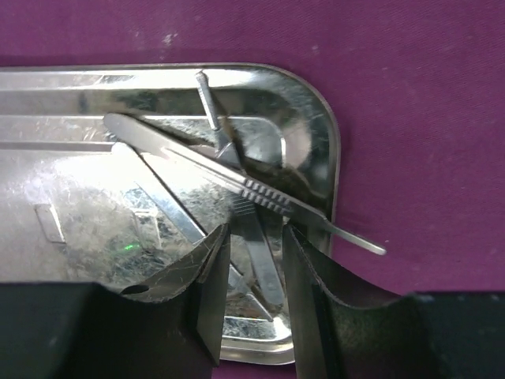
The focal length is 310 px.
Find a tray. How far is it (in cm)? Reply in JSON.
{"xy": [80, 221], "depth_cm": 17.0}
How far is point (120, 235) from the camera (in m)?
0.170
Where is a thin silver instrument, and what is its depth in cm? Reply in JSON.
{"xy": [139, 134], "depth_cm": 14.0}
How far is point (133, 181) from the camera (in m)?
0.152
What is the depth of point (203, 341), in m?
0.080
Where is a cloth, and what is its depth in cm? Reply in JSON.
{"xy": [409, 73], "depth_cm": 11.2}
